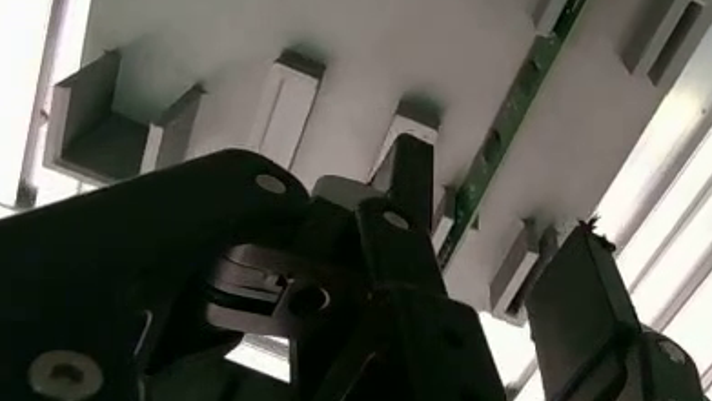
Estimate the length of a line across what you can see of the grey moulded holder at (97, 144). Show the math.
True span ≈ 4.8 cm
Opposite edges: (52, 103), (189, 140)
Span in the image = √((189 − 52)² + (140 − 103)²) = 142 px
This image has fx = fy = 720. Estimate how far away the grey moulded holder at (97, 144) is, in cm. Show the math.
Depth = focal length × true span / span in the image = 720 × 4.8 / 142 = 24.3 cm
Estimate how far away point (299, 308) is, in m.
0.107
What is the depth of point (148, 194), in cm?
9.3
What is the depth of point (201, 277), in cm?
9.9
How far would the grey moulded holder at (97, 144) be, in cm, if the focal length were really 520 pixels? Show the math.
Depth = focal length × true span / span in the image = 520 × 4.8 / 142 = 17.6 cm
